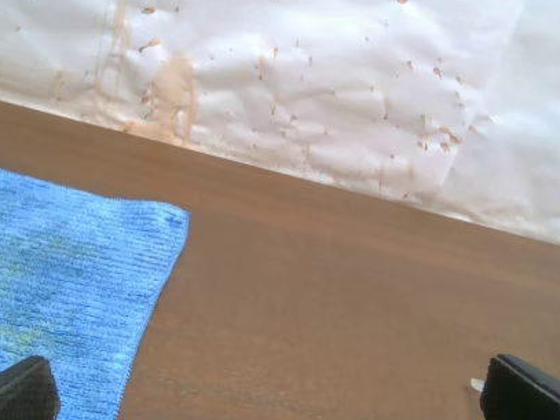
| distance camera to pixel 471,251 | 56.8 centimetres. |
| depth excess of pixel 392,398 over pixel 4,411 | 24.6 centimetres. |
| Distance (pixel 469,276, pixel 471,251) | 6.3 centimetres. |
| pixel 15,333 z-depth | 27.4 centimetres. |
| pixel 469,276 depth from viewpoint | 51.4 centimetres. |
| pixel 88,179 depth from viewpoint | 46.0 centimetres. |
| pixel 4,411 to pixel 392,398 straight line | 29.7 centimetres. |
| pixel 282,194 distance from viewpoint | 55.5 centimetres. |
